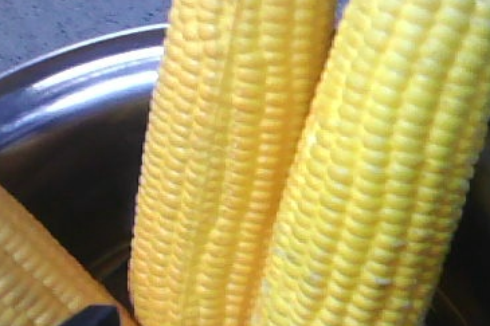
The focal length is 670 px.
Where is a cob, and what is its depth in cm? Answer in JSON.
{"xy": [395, 128], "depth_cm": 15.6}
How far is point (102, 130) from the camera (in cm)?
23.1
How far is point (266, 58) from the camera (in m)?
0.175
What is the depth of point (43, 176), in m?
0.230
